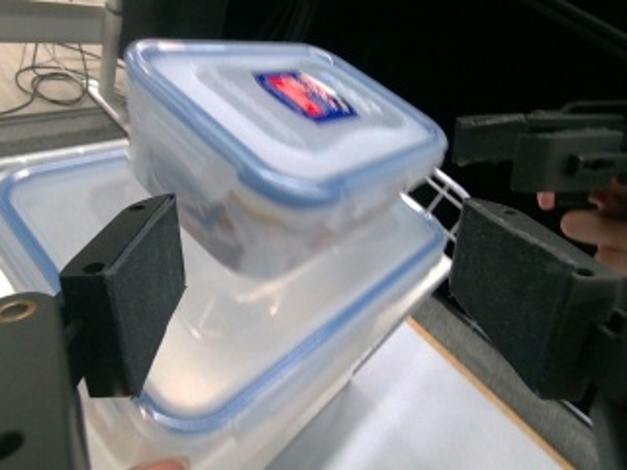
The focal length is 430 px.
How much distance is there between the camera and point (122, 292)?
75mm

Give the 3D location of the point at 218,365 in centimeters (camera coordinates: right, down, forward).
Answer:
(-3.1, 4.2, 13.7)

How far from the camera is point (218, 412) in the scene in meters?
0.126

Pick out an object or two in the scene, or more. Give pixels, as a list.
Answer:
- larger clear box (267, 353)

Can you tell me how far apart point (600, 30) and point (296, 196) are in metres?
1.051

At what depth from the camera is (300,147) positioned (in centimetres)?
14.1

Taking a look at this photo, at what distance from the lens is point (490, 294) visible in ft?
0.324

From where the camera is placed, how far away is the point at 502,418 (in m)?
0.538

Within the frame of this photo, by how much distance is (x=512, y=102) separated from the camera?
1.056m

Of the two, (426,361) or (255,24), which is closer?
(426,361)

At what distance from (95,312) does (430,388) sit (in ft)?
1.685

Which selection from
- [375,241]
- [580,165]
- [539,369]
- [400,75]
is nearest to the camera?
[539,369]

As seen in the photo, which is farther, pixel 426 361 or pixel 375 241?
pixel 426 361

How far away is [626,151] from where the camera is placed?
0.177 metres

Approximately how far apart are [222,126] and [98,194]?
65mm

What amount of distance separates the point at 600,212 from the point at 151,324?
0.245 metres

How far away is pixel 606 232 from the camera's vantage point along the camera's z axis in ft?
0.774

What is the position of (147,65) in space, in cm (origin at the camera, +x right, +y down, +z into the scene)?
(-5.7, -5.9, 14.4)
